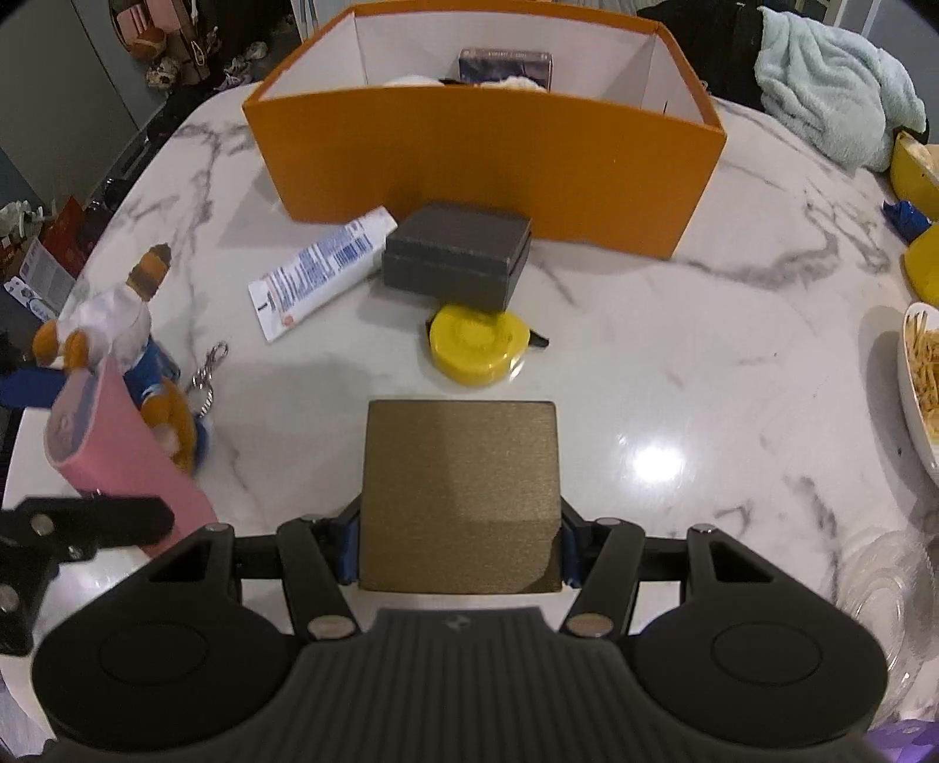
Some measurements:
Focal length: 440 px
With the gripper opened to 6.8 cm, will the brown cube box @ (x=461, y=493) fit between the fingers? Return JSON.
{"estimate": true}

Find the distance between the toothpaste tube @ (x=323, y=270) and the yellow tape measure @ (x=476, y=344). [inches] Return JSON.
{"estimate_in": 4.5}

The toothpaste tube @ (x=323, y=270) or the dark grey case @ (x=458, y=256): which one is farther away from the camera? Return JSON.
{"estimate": "toothpaste tube"}

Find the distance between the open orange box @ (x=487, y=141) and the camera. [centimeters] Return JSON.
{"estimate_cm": 22.2}

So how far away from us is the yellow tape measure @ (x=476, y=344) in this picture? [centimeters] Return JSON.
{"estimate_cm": 24.5}

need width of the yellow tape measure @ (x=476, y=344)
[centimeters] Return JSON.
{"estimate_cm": 5.3}

